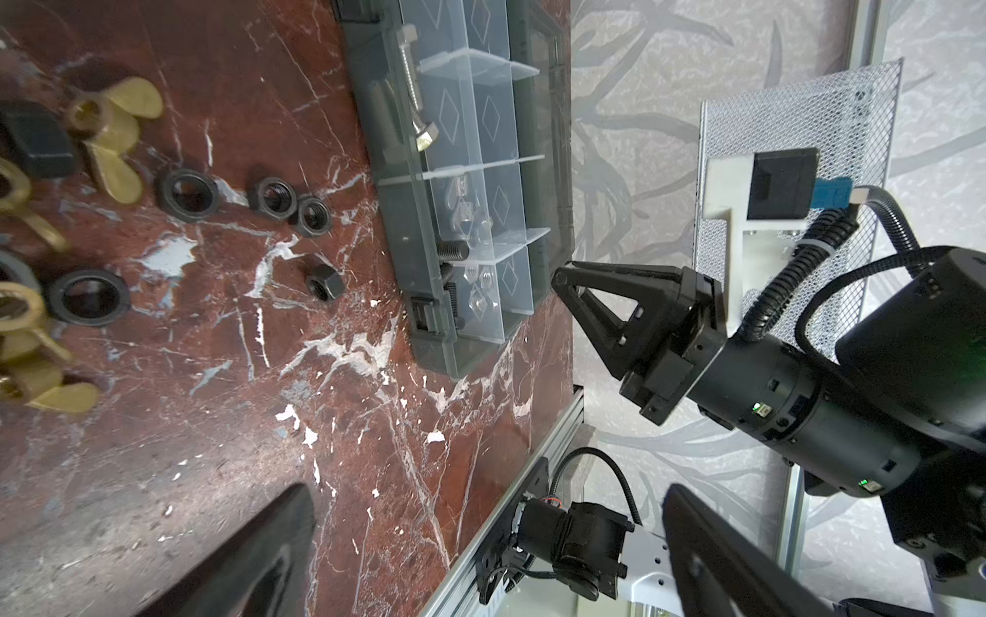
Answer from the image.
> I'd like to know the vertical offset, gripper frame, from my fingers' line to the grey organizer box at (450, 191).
up by 3.8 cm
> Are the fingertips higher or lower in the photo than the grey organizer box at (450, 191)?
lower
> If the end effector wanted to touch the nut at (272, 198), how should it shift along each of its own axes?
left by 12.3 cm / up by 5.1 cm / forward by 13.9 cm
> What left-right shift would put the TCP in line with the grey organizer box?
left by 3.3 cm
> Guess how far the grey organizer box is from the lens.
approx. 29.0 cm
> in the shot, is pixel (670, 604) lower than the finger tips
yes
